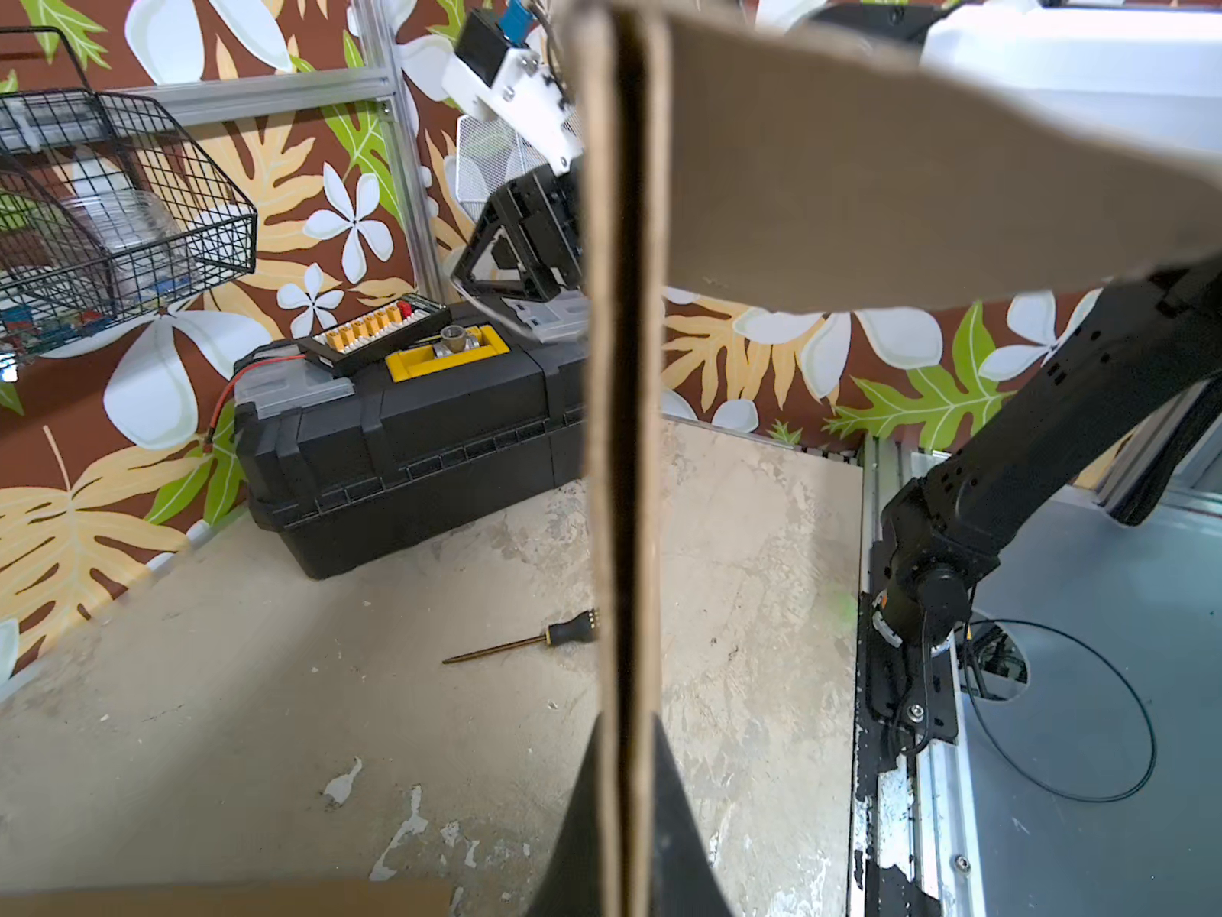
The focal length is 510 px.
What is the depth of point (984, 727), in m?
0.447
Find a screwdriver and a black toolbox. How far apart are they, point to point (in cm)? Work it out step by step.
Screwdriver: at (573, 632), depth ≈ 49.0 cm
Black toolbox: at (374, 469), depth ≈ 50.3 cm
Gap across the image ≈ 24.4 cm
Depth gap = 50.3 - 49.0 = 1.3 cm
Distance = √(gap across the image² + depth gap²) = √(24.4² + 1.3²) = 24.4 cm
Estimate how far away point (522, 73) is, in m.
0.301
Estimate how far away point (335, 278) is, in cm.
72.7
